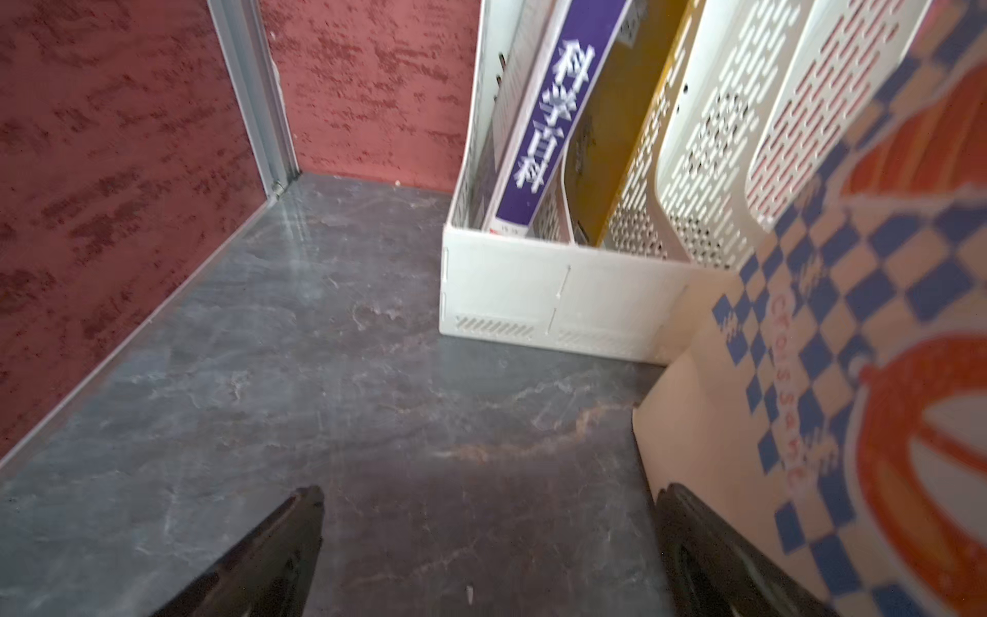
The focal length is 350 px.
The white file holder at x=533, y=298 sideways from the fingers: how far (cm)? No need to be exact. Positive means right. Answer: 3
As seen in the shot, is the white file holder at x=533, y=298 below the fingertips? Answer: No.
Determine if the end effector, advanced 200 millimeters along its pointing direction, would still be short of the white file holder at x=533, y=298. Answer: No.
